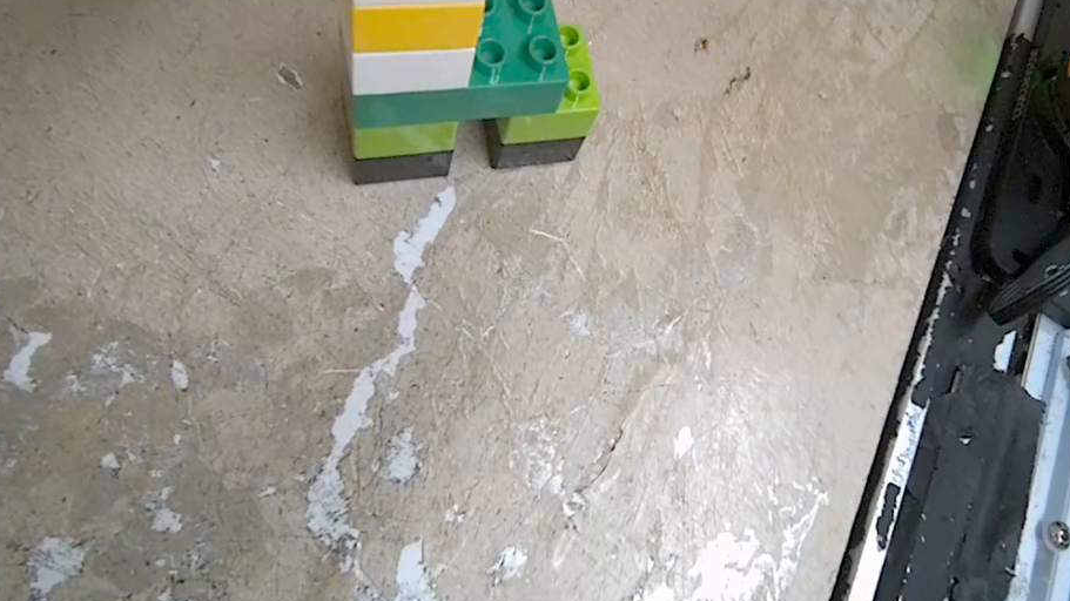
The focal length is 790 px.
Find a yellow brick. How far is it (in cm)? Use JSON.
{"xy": [422, 26], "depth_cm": 19.5}
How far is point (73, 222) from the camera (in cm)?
23.9
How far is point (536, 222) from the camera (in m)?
0.287
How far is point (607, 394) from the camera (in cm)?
27.7
